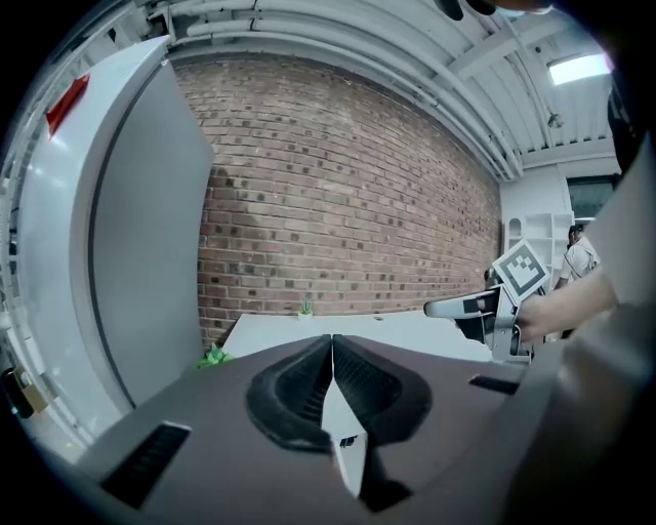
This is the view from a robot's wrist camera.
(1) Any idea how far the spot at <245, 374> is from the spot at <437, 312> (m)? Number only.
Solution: 0.242
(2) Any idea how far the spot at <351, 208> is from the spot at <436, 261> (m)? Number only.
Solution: 0.814
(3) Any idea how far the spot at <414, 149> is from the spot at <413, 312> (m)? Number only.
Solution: 1.205
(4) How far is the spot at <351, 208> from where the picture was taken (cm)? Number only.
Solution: 80.8
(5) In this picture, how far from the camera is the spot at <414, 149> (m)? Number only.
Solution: 0.922
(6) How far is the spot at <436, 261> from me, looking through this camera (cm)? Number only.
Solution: 106.5
